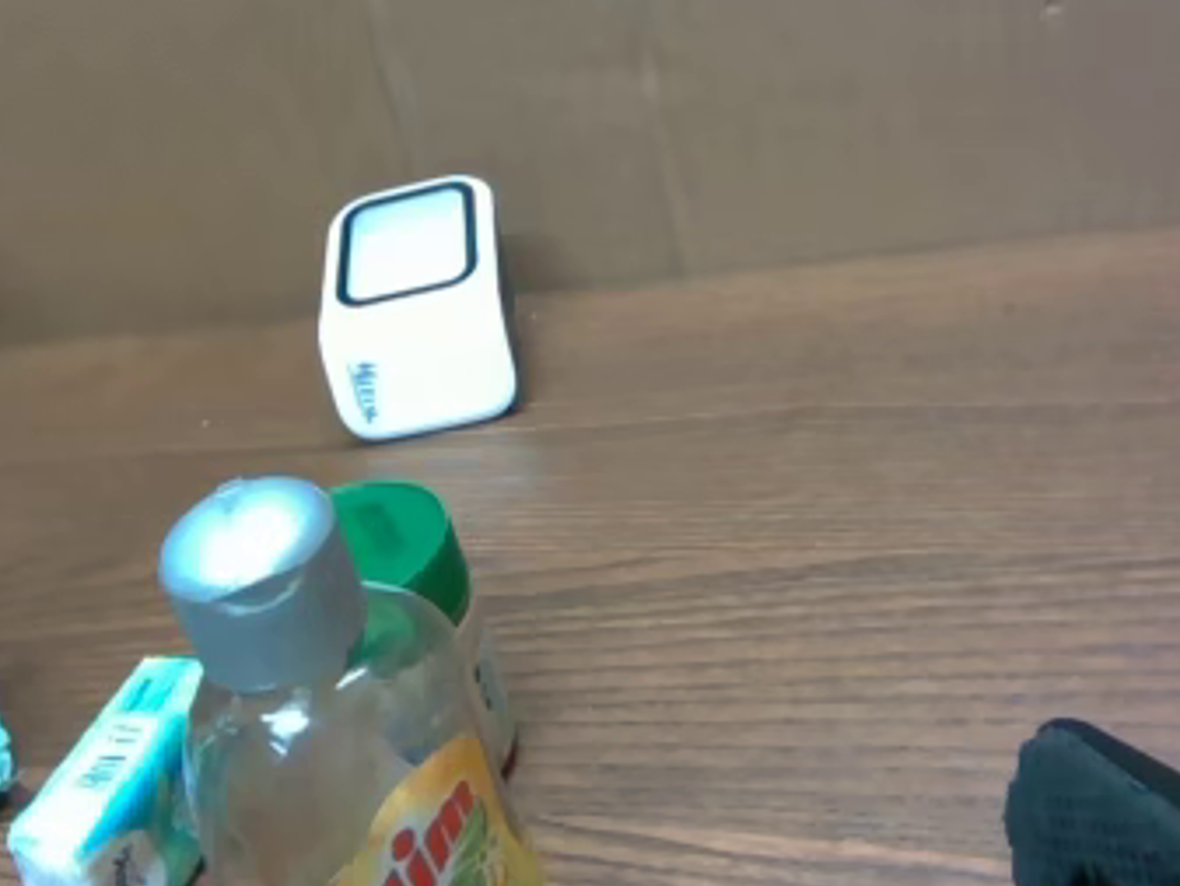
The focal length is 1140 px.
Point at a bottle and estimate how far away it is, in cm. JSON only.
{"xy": [376, 873], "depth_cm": 19.7}
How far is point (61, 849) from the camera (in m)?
0.29
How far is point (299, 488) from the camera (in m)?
0.20
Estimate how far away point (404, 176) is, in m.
0.67
